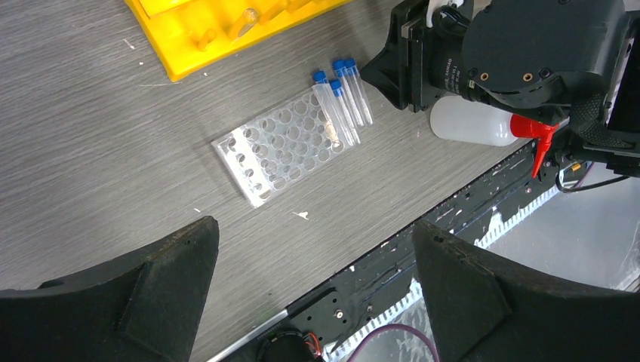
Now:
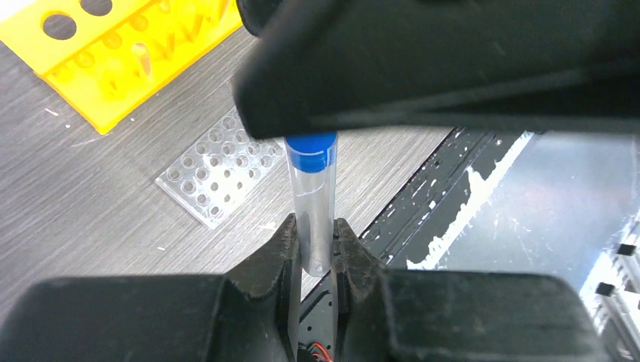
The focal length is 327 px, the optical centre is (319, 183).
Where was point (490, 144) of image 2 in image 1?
[521, 190]
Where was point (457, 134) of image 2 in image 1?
[495, 172]
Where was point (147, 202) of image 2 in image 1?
[197, 161]
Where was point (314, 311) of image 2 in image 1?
[318, 304]
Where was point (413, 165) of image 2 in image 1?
[447, 191]
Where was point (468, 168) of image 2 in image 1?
[493, 207]
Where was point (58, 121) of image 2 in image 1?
[133, 56]
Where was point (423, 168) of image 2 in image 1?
[455, 196]
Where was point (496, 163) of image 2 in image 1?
[519, 209]
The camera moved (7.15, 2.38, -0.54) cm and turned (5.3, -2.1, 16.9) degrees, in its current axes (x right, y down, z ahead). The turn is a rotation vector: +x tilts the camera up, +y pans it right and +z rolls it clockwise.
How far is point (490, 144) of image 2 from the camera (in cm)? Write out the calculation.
In image 1: (521, 190)
Lens distortion: small
Corrected for the turn = (521, 190) rotated by (-5.3, 2.1, -16.9) degrees = (535, 158)
Parallax in x = 535 - 490 = 45 px
Pixels from centre = 535 - 319 = 216 px
Depth = (focal length * move right - pixels from centre * move ahead) / parallax = (327 * 7.15 - 216 * (-0.54)) / 45 = (2338.05 - (-116.64)) / 45 = 2454.69 / 45 = 54.5 cm
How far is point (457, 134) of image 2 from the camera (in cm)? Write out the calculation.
In image 1: (495, 172)
Lens distortion: small
Corrected for the turn = (495, 172) rotated by (-5.3, 2.1, -16.9) degrees = (503, 149)
Parallax in x = 503 - 457 = 46 px
Pixels from centre = 503 - 319 = 184 px
Depth = (focal length * move right - pixels from centre * move ahead) / parallax = (327 * 7.15 - 184 * (-0.54)) / 46 = (2338.05 - (-99.36)) / 46 = 2437.41 / 46 = 53.0 cm
